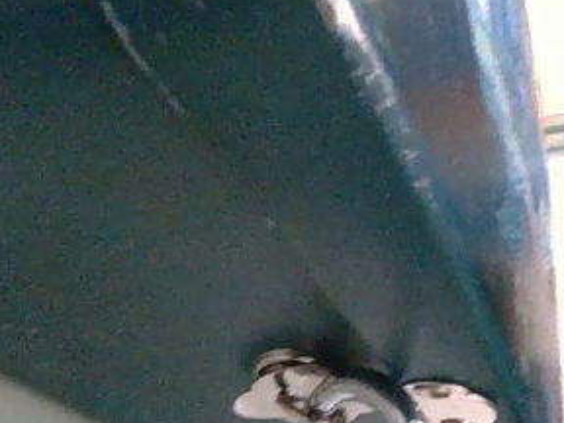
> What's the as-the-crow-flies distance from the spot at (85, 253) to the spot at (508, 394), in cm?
approximately 6.7 cm
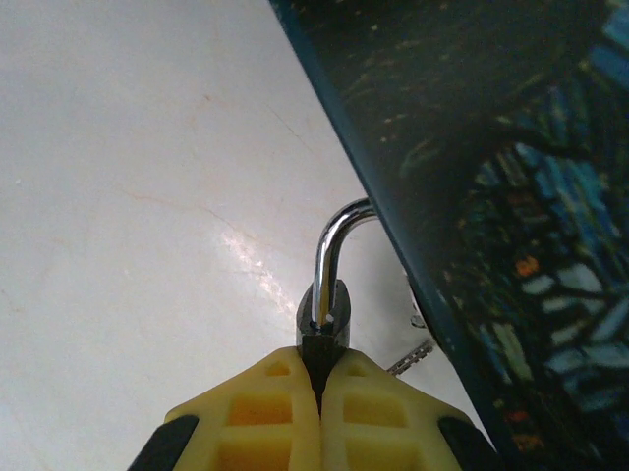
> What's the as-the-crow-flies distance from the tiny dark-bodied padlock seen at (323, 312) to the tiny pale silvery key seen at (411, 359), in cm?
approximately 6.4 cm
